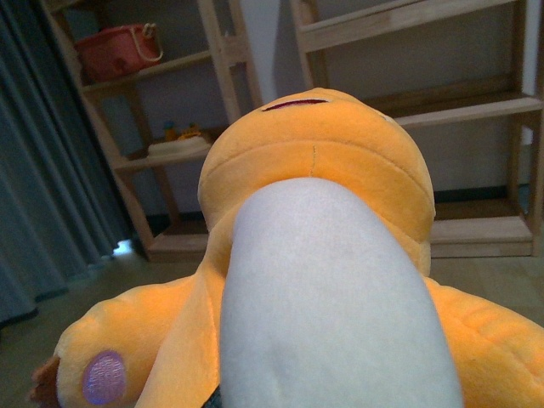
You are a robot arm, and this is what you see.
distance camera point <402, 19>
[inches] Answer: About 33.5 in from the camera.
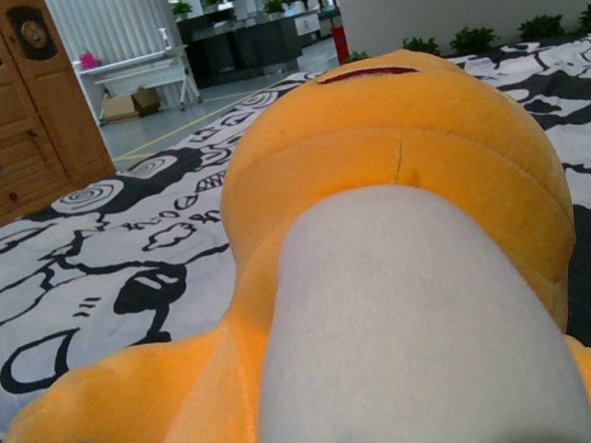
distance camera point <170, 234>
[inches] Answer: About 24.4 in from the camera.
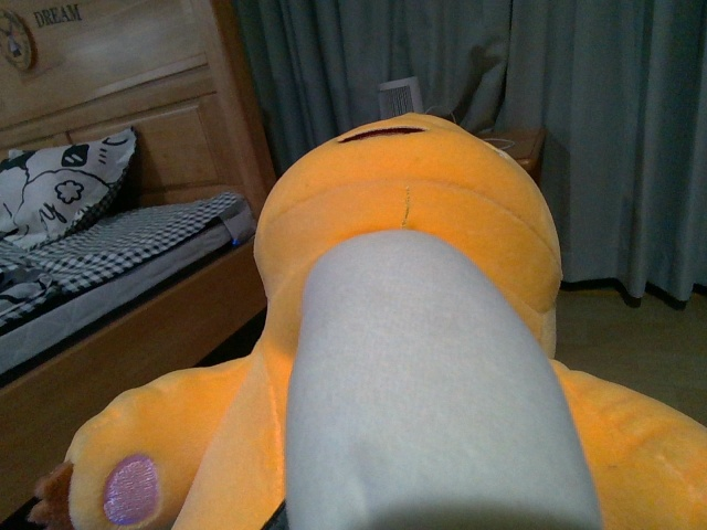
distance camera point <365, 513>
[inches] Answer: About 3.1 in from the camera.
